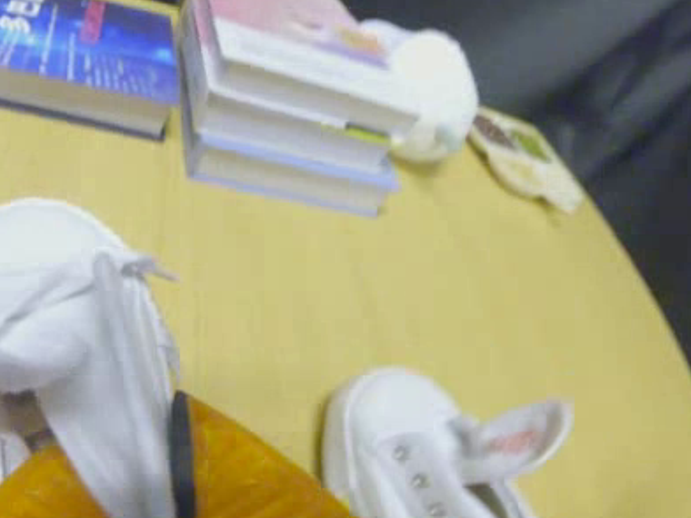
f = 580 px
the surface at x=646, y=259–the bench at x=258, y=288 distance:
92.6 centimetres
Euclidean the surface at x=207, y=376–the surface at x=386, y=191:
22.5 centimetres
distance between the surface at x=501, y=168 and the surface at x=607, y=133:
49.8 centimetres
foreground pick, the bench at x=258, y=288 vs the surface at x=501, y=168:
The bench at x=258, y=288
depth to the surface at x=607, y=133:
96.8 centimetres
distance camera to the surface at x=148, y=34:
41.7 centimetres
